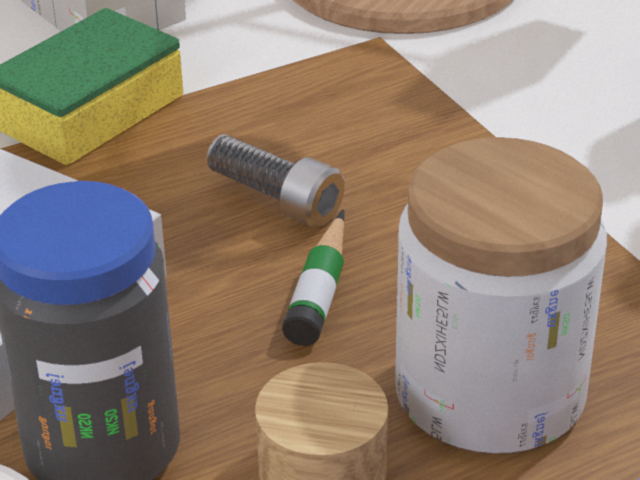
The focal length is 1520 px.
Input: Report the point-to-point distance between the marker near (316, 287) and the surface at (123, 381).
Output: roughly 138mm
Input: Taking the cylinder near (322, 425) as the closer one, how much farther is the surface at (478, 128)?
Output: roughly 223mm
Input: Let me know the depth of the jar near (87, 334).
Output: roughly 542mm
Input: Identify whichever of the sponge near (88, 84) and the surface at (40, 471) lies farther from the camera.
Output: the sponge near (88, 84)
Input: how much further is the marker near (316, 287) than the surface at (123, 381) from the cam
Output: roughly 114mm
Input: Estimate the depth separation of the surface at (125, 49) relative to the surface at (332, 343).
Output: roughly 133mm
